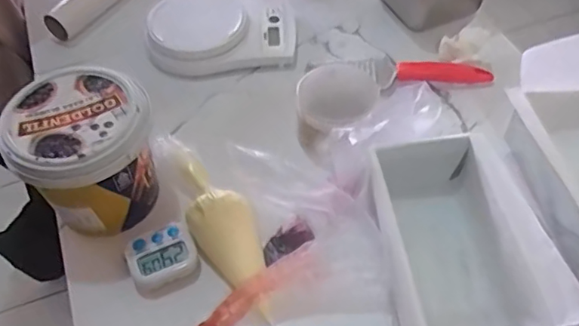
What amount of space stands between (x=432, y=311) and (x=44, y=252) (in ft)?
3.418

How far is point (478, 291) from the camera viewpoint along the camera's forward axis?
51.9 cm

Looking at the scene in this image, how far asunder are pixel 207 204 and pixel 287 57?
0.847 feet

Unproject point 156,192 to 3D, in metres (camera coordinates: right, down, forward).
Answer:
(-0.136, 0.031, 0.586)

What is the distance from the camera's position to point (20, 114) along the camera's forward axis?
0.503 meters

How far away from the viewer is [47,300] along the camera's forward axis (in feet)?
4.595

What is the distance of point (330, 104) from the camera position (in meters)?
0.646

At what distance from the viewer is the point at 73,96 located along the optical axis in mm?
522

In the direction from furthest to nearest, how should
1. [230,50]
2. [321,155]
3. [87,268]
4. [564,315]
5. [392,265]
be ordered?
[230,50], [321,155], [87,268], [392,265], [564,315]

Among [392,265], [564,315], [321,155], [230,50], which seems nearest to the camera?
[564,315]

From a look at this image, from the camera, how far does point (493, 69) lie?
0.691 metres

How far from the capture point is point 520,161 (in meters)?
0.617

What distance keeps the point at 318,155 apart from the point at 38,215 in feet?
2.552

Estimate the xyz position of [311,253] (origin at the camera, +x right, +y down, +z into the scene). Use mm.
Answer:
(19, 80, 504)

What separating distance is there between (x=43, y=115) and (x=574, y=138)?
53.6cm

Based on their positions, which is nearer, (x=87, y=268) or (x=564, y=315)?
(x=564, y=315)

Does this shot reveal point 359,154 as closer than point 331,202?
No

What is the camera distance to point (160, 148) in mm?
601

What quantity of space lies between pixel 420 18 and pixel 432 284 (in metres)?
0.355

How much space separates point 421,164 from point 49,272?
1110 mm

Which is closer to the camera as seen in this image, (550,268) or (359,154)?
(550,268)

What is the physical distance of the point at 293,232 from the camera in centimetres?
57.0

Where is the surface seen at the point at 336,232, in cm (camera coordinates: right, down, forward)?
(4.2, 6.1, 50.4)
